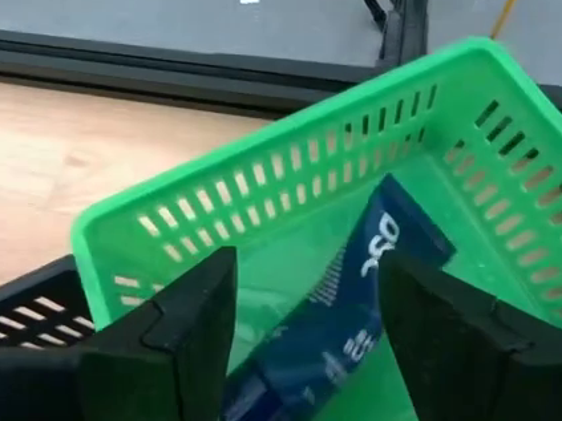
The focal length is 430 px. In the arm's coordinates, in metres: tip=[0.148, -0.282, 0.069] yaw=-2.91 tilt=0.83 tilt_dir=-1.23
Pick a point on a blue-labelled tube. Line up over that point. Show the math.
Blue-labelled tube: at (348, 287)
Where the gripper would land: (309, 301)
Gap right in the image ≈ 0.013 m
Gap up in the image ≈ 0.004 m
Image right, in the arm's axes = (cos(yaw), sin(yaw)) = (cos(-2.91), sin(-2.91)) = (-0.973, -0.230)
Image up, in the arm's axes = (-sin(yaw), cos(yaw)) = (0.230, -0.973)
Move = gap right × image right + gap up × image up = 0.013 × (-0.973, -0.230) + 0.004 × (0.230, -0.973) = (-0.012, -0.007) m
Goal = tip + move = (0.148, -0.282) + (-0.012, -0.007) = (0.136, -0.289) m
Length of the move = √((-0.012)² + (-0.007)²) = 0.014 m
Lined up to begin with (within 0.02 m)? 0.014 < 0.02, so yes
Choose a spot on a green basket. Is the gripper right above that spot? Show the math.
Green basket: at (529, 162)
Where the gripper would land: (309, 301)
Gap right in the image ≈ 0.079 m
Gap up in the image ≈ 0.044 m
Image right, in the arm's axes = (cos(yaw), sin(yaw)) = (cos(-2.91), sin(-2.91)) = (-0.973, -0.230)
Image up, in the arm's axes = (-sin(yaw), cos(yaw)) = (0.230, -0.973)
Move = gap right × image right + gap up × image up = 0.079 × (-0.973, -0.230) + 0.044 × (0.230, -0.973) = (-0.067, -0.061) m
Goal = tip + move = (0.148, -0.282) + (-0.067, -0.061) = (0.081, -0.343) m
Length of the move = √((-0.067)² + (-0.061)²) = 0.091 m
Lined up (within 0.02 m)? 0.091 ≥ 0.02, so no
